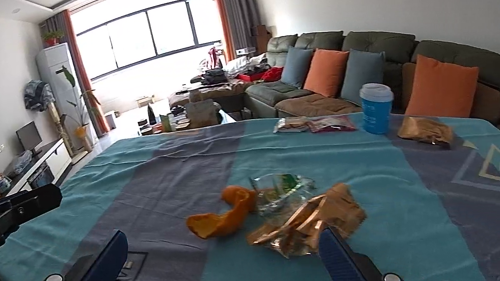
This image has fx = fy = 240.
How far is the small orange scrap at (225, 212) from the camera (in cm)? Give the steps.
Real size: about 7.0 cm
Endpoints: (197, 235), (254, 191)
Size in the image = sqrt((254 - 197)^2 + (235 - 191)^2) = 72 px
Distance = focal length * real size / size in the image = 240 * 7.0 / 72 = 23.3 cm
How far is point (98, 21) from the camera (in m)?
3.73
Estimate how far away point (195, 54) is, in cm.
458.5
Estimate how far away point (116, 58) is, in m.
4.22
